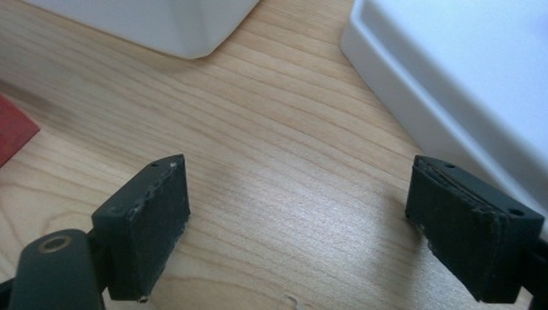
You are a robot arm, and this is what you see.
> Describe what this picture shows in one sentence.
Two dark gripper fingers are held open over a light wood-grain surface, with two white objects near the top and part of a red object at the left edge.
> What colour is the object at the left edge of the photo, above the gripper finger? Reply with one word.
Red
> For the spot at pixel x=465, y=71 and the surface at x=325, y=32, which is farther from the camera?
the surface at x=325, y=32
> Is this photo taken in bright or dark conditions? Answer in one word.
Bright
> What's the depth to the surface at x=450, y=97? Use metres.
0.100 m
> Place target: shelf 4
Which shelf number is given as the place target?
The place target is shelf 4.
